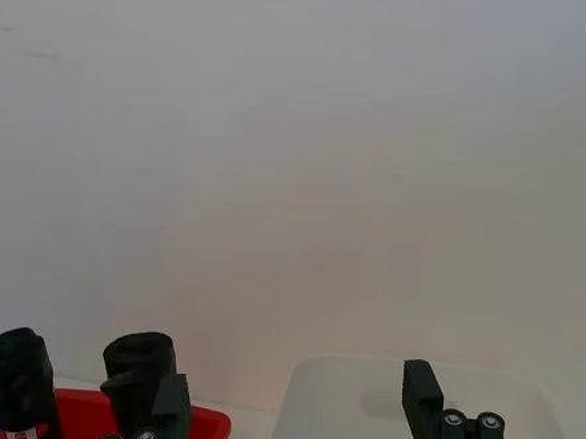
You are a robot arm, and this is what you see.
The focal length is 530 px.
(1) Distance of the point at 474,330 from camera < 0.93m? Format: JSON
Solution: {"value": true}
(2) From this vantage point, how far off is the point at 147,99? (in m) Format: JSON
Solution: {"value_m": 0.461}
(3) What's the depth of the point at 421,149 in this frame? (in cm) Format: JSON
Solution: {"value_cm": 42.3}
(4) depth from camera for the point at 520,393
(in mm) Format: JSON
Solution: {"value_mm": 415}
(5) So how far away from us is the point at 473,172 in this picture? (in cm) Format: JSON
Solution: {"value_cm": 42.0}
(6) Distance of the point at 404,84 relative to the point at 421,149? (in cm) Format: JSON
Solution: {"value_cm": 5.4}
